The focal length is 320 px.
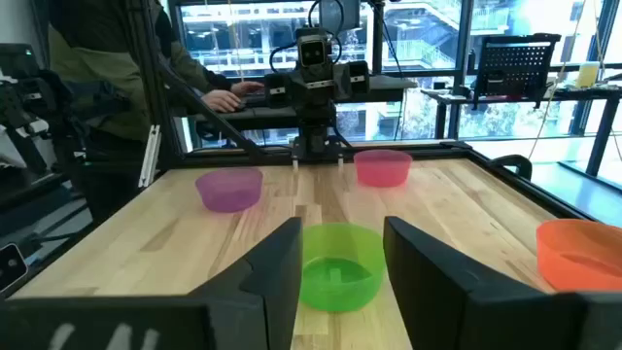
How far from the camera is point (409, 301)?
0.274 feet

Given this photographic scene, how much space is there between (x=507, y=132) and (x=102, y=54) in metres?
3.962

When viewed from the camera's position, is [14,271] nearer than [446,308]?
No

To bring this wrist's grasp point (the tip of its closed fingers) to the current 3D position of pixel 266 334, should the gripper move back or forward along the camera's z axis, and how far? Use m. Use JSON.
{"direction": "back", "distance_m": 0.050}

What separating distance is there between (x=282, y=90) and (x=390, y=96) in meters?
0.645

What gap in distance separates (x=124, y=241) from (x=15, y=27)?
10.792ft

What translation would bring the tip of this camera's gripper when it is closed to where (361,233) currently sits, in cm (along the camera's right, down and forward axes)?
(4.3, 5.2, 27.2)

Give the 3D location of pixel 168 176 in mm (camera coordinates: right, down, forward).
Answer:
(-338, 3, 713)

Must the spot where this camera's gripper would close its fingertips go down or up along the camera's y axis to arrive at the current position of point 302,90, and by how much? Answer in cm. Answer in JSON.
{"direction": "up", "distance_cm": 17.0}

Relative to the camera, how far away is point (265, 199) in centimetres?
58.3

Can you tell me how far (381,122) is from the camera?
3294mm

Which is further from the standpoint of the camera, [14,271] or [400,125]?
[400,125]

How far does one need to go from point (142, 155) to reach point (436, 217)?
0.725 meters

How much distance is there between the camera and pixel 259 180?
579 mm

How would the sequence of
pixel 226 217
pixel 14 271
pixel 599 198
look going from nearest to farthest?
pixel 14 271, pixel 226 217, pixel 599 198

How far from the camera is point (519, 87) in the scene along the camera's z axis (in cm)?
224.3

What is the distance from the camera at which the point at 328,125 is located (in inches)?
29.52

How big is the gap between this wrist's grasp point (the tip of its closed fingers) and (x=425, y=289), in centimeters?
3.9

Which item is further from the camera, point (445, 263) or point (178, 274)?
point (178, 274)

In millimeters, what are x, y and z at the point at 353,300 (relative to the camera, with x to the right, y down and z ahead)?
(36, 125, 313)

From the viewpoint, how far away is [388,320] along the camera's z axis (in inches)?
12.11

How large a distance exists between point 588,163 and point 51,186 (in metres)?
4.070

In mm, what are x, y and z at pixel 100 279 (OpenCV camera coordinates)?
(-263, 127, 378)

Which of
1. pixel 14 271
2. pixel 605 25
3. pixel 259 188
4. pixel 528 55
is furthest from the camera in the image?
pixel 605 25

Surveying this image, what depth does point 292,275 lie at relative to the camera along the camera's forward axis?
0.270 feet

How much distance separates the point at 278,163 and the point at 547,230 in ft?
1.799

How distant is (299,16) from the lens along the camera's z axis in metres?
3.399
